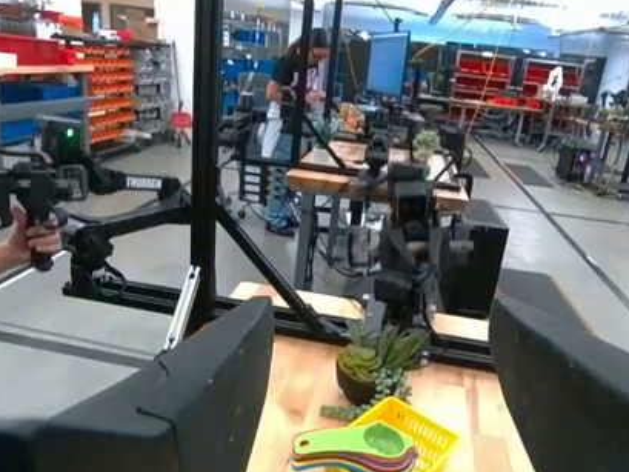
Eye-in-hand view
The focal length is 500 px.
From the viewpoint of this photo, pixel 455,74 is 519 centimetres away.
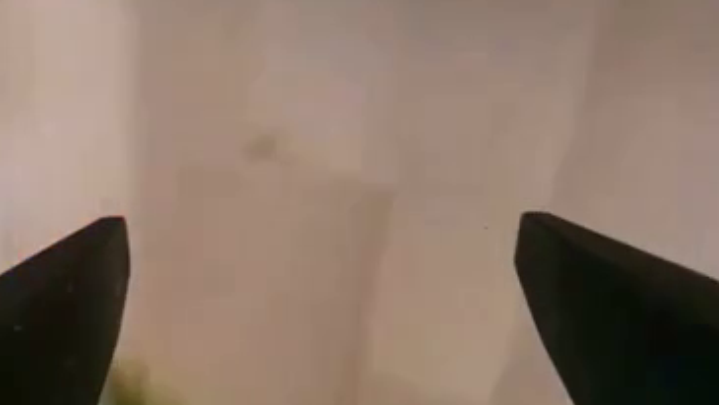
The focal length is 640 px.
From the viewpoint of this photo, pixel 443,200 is 21 centimetres away.
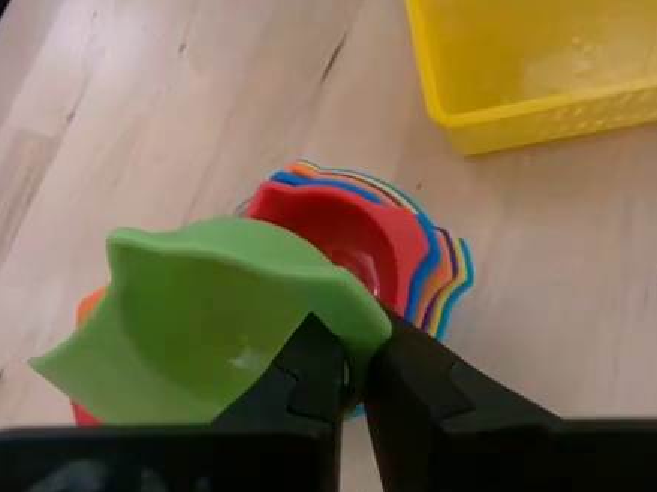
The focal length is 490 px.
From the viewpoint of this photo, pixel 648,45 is 22 centimetres away.
